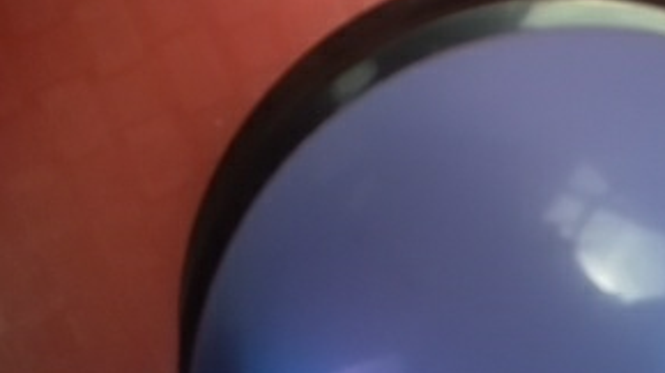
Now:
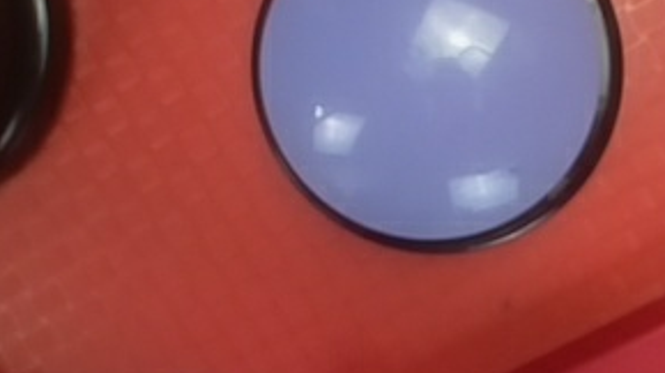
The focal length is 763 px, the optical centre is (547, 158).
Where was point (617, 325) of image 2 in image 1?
out of view
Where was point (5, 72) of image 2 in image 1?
out of view
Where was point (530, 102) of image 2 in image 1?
out of view
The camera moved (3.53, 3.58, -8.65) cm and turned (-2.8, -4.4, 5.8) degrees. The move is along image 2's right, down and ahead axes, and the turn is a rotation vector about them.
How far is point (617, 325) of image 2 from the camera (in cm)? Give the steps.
Match in image 1: out of view, so can't triangulate
Depth by eye ~ 19.1 cm
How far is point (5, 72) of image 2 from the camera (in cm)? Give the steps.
Match in image 1: out of view, so can't triangulate
Depth by eye ~ 16.5 cm
